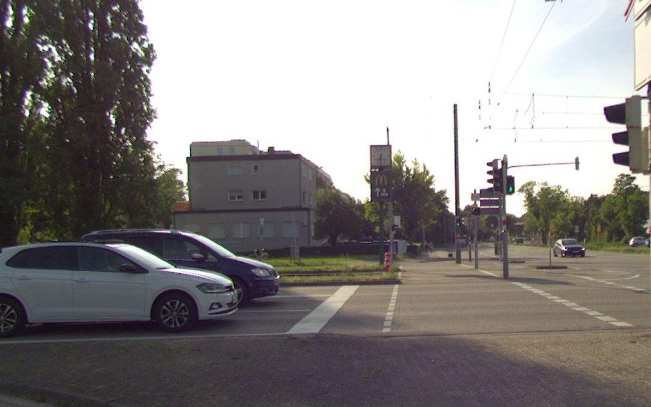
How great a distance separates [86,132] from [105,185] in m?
4.12

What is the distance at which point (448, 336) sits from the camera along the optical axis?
8741 millimetres

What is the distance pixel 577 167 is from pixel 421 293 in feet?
96.9

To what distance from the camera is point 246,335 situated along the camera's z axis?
9.47m

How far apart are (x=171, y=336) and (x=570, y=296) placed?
903cm

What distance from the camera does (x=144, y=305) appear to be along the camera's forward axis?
977 centimetres

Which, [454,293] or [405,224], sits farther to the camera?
[405,224]

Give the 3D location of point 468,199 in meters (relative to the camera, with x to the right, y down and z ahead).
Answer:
(6.46, -0.19, 27.05)

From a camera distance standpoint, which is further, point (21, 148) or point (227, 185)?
point (227, 185)

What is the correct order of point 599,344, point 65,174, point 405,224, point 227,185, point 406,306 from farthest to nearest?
point 227,185 → point 405,224 → point 65,174 → point 406,306 → point 599,344

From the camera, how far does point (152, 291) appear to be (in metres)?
9.80

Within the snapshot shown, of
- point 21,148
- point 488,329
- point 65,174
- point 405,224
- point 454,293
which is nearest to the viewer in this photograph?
point 488,329

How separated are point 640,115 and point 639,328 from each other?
318 cm

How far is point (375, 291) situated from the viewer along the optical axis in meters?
16.3

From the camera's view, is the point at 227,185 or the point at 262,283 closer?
the point at 262,283

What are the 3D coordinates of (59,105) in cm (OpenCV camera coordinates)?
(-2079, -742, 5179)

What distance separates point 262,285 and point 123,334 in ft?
11.8

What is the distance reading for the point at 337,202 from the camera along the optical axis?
6161 cm

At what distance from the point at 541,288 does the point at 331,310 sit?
263 inches

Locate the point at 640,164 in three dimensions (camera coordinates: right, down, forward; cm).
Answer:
(411, -50, 760)

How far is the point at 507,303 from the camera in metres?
12.5

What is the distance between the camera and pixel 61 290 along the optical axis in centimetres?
983

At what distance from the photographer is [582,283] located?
1702 centimetres
